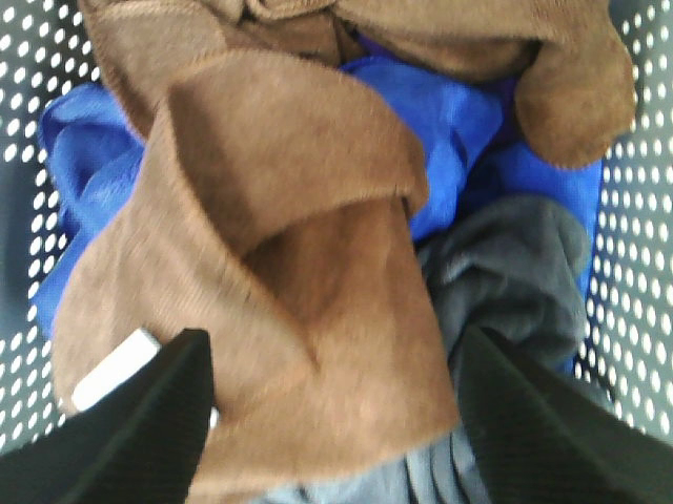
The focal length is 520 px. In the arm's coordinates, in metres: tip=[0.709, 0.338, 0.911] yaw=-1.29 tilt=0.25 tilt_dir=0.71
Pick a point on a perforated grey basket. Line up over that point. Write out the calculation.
Perforated grey basket: at (625, 356)
Where the gripper would land: (347, 305)
Gap right in the picture ≈ 0.107 m
Gap up in the picture ≈ -0.027 m
Picture right, in the arm's axes = (cos(yaw), sin(yaw)) = (cos(-1.29), sin(-1.29)) = (0.277, -0.961)
Picture up, in the arm's axes = (-sin(yaw), cos(yaw)) = (0.961, 0.277)
Move = gap right × picture right + gap up × picture up = 0.107 × (0.277, -0.961) + (-0.027) × (0.961, 0.277) = (0.004, -0.110) m
Target = tip + move = (0.709, 0.338) + (0.004, -0.110) = (0.713, 0.228) m
Length of the move = √(0.004² + (-0.110)²) = 0.110 m
Lined up before the move (within 0.02 m)? 0.110 ≥ 0.02, so no
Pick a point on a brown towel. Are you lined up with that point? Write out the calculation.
Brown towel: at (260, 233)
Where the gripper would land: (347, 305)
Gap right in the picture ≈ -0.026 m
Gap up in the picture ≈ 0.024 m
Picture right, in the arm's axes = (cos(yaw), sin(yaw)) = (cos(-1.29), sin(-1.29)) = (0.277, -0.961)
Picture up, in the arm's axes = (-sin(yaw), cos(yaw)) = (0.961, 0.277)
Move = gap right × picture right + gap up × picture up = -0.026 × (0.277, -0.961) + 0.024 × (0.961, 0.277) = (0.016, 0.032) m
Target = tip + move = (0.709, 0.338) + (0.016, 0.032) = (0.725, 0.370) m
Length of the move = √(0.016² + 0.032²) = 0.036 m
Lined up (within 0.02 m)? 0.036 ≥ 0.02, so no
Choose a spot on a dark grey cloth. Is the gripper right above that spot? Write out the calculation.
Dark grey cloth: at (501, 272)
Where the gripper would land: (347, 305)
Gap right in the picture ≈ 0.060 m
Gap up in the picture ≈ 0.002 m
Picture right, in the arm's axes = (cos(yaw), sin(yaw)) = (cos(-1.29), sin(-1.29)) = (0.277, -0.961)
Picture up, in the arm's axes = (-sin(yaw), cos(yaw)) = (0.961, 0.277)
Move = gap right × picture right + gap up × picture up = 0.060 × (0.277, -0.961) + 0.002 × (0.961, 0.277) = (0.019, -0.057) m
Target = tip + move = (0.709, 0.338) + (0.019, -0.057) = (0.728, 0.281) m
Length of the move = √(0.019² + (-0.057)²) = 0.060 m
Lined up (within 0.02 m)? 0.060 ≥ 0.02, so no
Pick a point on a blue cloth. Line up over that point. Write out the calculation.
Blue cloth: at (87, 141)
Where the gripper would land: (347, 305)
Gap right in the picture ≈ -0.115 m
Gap up in the picture ≈ 0.052 m
Picture right, in the arm's axes = (cos(yaw), sin(yaw)) = (cos(-1.29), sin(-1.29)) = (0.277, -0.961)
Picture up, in the arm's axes = (-sin(yaw), cos(yaw)) = (0.961, 0.277)
Move = gap right × picture right + gap up × picture up = -0.115 × (0.277, -0.961) + 0.052 × (0.961, 0.277) = (0.018, 0.125) m
Target = tip + move = (0.709, 0.338) + (0.018, 0.125) = (0.727, 0.463) m
Length of the move = √(0.018² + 0.125²) = 0.126 m
Lined up before the move (within 0.02 m)? 0.126 ≥ 0.02, so no
